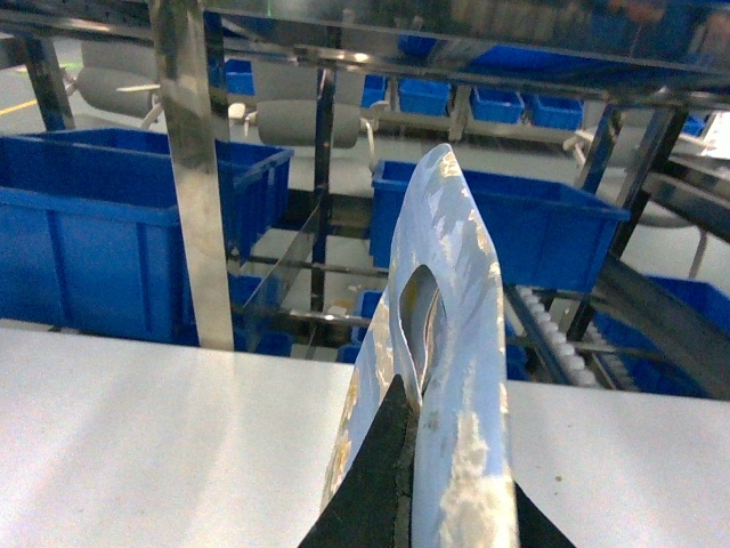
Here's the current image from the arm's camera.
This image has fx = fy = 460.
The distance from the camera to the spot at <169, 333> is 55.4 cm.
In camera coordinates, the spot at <379, 178> has a depth of 84.7 cm.
Between the spot at <204, 354> and the spot at <575, 251>, the greater distance from the camera belongs to the spot at <575, 251>.
